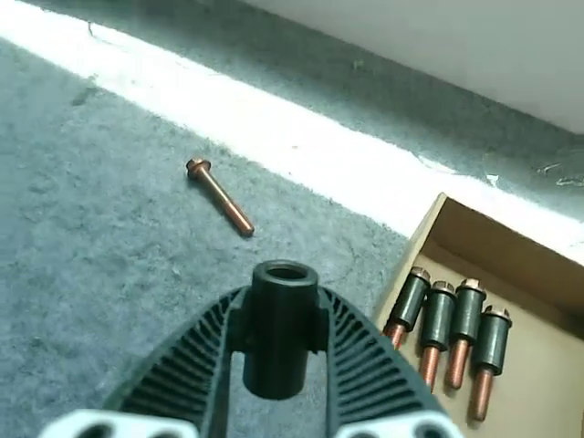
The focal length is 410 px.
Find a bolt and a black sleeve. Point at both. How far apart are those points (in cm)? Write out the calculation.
Bolt: pixel (220, 195), depth ≈ 31.4 cm
Black sleeve: pixel (281, 327), depth ≈ 11.7 cm
Difference in the image plane ≈ 7.5 cm
Depth difference = 31.4 − 11.7 = 19.7 cm
Straight-line distance = √(difference in the image plane² + depth difference²) = √(7.5² + 19.7²) = 21.1 cm
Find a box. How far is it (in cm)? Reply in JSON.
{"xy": [538, 302], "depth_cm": 31.2}
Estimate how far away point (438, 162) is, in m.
0.38
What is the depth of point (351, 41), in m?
0.47
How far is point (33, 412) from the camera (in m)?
0.23
